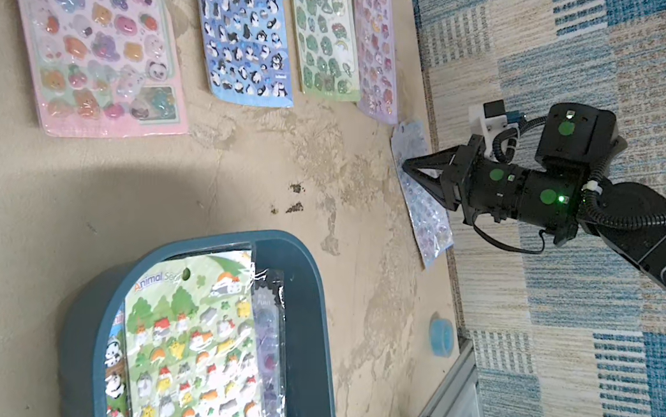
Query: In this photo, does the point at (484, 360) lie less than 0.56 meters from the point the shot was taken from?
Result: No.
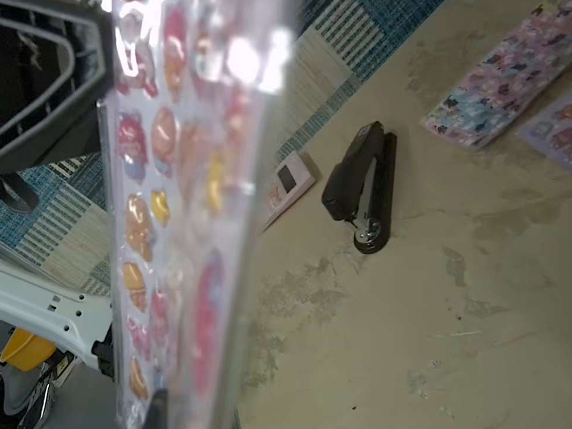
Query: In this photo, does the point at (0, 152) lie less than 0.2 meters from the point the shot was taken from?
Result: Yes.
